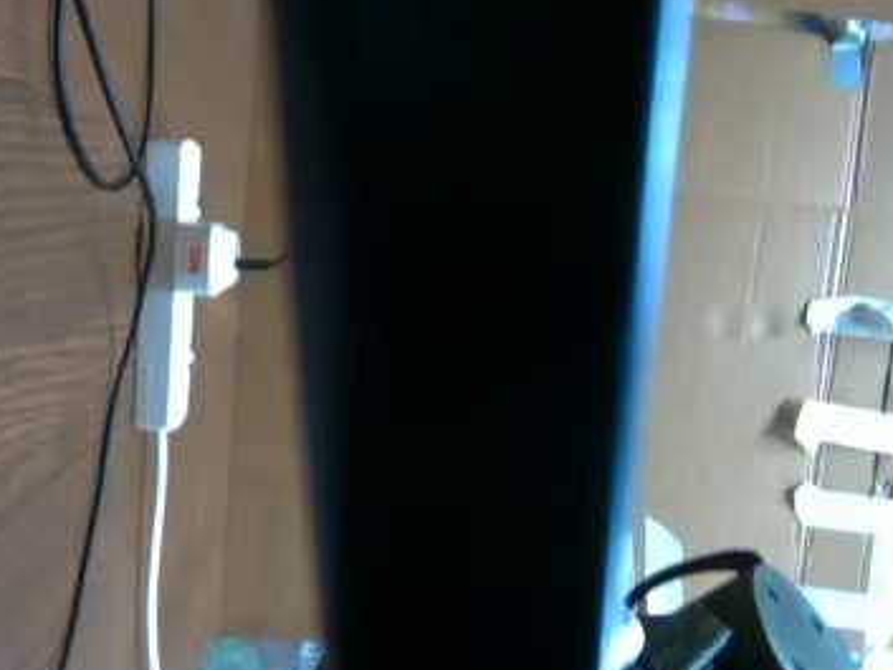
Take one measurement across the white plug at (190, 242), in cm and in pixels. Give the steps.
Real size ≈ 19.8 cm
Opposite edges: (182, 417), (195, 141)
Apparent size = √((195 - 182)² + (417 - 141)²) = 276 px
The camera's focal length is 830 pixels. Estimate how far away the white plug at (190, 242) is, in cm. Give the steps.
Distance from the camera = focal length · real size / apparent size = 830 · 19.8 / 276 = 59.5 cm
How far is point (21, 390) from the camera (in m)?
0.39
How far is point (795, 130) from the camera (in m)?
1.03
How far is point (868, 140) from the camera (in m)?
1.04
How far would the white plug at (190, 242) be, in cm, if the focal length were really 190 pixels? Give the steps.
Distance from the camera = focal length · real size / apparent size = 190 · 19.8 / 276 = 13.6 cm
